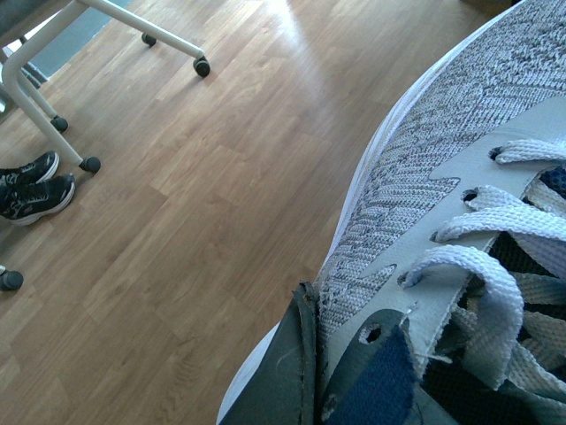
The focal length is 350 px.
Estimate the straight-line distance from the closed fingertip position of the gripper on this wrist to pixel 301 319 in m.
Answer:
0.022

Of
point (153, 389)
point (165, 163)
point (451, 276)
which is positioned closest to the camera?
point (451, 276)

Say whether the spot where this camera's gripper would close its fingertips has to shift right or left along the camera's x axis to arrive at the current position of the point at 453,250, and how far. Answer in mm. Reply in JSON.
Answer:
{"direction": "right", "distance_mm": 27}

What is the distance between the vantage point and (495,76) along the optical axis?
4.38 inches

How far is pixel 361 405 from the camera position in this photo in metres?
0.060

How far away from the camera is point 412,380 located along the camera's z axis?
0.206 ft

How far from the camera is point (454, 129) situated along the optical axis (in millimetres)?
105

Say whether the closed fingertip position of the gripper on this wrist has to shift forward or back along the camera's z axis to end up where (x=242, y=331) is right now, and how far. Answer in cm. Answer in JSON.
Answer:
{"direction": "forward", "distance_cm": 53.1}

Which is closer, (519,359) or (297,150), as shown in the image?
(519,359)

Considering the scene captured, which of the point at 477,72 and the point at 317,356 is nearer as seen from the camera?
the point at 317,356

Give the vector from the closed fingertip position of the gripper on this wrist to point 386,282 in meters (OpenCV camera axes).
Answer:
(0.014, -0.007, -0.022)

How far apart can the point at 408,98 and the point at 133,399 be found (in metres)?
0.727

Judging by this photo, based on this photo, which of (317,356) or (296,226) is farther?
(296,226)

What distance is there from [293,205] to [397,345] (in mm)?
666

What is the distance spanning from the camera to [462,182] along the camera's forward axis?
0.292ft

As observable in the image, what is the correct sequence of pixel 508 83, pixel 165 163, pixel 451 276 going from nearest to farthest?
pixel 451 276 < pixel 508 83 < pixel 165 163

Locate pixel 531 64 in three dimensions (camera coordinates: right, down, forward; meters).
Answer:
(0.075, -0.046, 0.106)

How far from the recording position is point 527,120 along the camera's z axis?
3.67 inches

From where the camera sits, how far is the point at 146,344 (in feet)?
2.319

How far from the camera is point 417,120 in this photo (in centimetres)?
12.0

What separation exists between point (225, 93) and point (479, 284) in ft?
3.479

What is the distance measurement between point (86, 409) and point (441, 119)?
839mm

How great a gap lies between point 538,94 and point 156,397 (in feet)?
2.358

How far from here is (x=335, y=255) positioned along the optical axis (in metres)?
0.103

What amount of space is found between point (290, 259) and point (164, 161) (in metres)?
0.524

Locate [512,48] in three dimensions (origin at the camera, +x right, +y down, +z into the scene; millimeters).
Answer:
(75, -56, 115)

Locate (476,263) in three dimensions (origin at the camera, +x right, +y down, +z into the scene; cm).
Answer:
(3.9, 0.9, 7.0)
